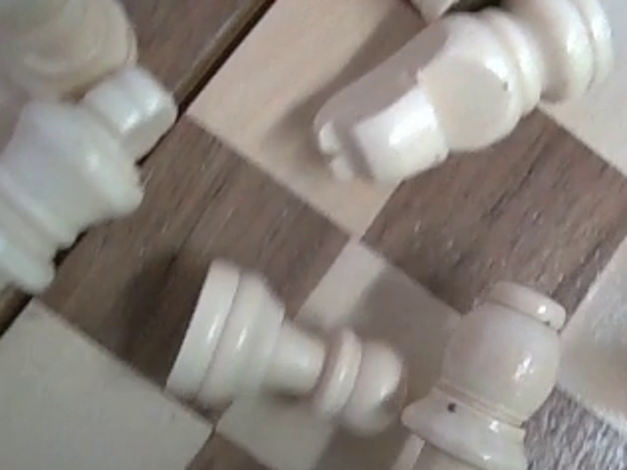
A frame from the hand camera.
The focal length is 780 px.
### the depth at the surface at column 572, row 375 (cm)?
The range from the camera to the surface at column 572, row 375 is 10.3 centimetres.

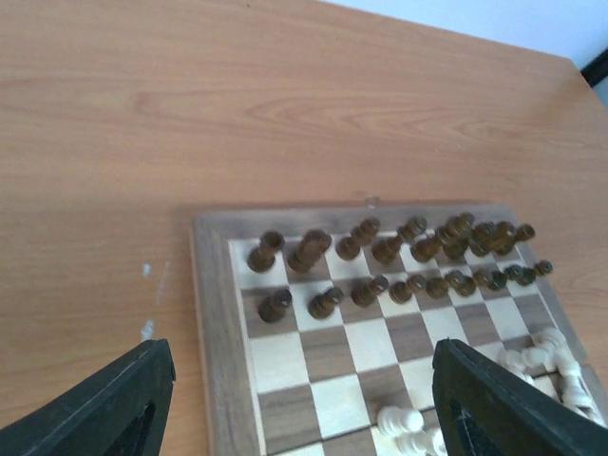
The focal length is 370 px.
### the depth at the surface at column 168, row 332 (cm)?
The range from the camera to the surface at column 168, row 332 is 22.0 centimetres.

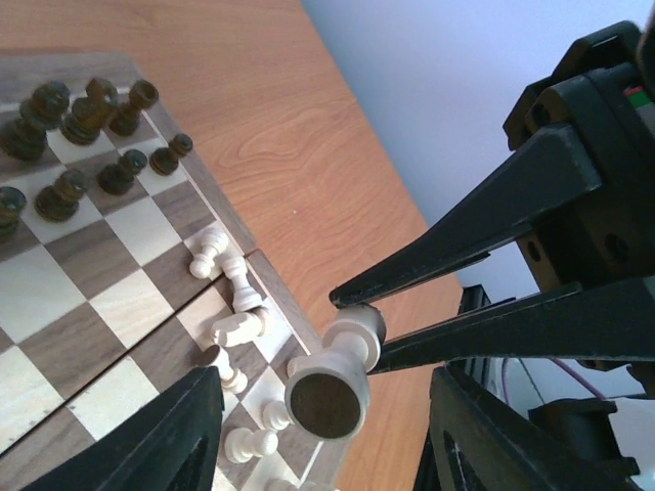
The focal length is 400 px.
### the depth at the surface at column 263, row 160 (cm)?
The range from the camera to the surface at column 263, row 160 is 34.9 centimetres.

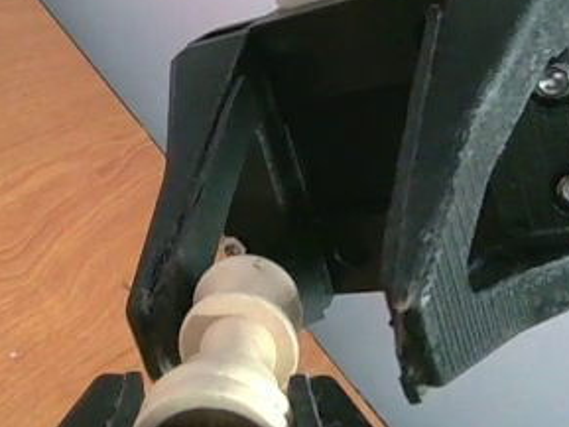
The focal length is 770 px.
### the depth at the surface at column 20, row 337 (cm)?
The range from the camera to the surface at column 20, row 337 is 38.3 centimetres.

